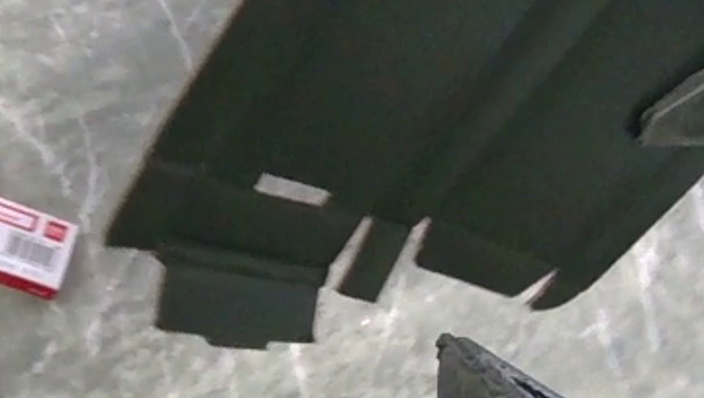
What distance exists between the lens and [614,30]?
297 mm

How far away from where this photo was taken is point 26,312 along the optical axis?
1.285 ft

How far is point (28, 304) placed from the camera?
0.39 m

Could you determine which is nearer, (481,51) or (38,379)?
(481,51)

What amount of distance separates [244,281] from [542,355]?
0.31m

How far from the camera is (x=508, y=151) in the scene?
312 mm

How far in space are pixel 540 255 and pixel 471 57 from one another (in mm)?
112

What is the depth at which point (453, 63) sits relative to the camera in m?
0.27

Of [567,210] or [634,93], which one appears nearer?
[634,93]

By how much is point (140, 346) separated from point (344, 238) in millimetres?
164

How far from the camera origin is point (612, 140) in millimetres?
329

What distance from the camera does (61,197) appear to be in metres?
0.43

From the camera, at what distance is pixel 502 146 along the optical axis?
12.15 inches

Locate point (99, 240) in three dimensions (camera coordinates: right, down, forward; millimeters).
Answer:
(-133, 21, 431)

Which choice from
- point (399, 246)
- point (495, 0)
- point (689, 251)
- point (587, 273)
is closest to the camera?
point (495, 0)

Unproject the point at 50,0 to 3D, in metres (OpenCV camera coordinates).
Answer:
(-0.181, -0.119, 0.495)

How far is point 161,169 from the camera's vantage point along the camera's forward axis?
24.8 cm

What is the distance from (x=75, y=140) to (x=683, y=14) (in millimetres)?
304

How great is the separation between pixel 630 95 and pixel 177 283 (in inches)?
6.87

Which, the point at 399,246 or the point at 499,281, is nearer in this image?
the point at 399,246

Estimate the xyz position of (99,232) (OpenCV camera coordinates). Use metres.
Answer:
(-0.133, 0.017, 0.433)

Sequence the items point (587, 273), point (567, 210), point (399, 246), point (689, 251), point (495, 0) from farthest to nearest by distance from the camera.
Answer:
point (689, 251) → point (587, 273) → point (567, 210) → point (399, 246) → point (495, 0)

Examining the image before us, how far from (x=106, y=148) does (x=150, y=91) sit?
0.171 feet
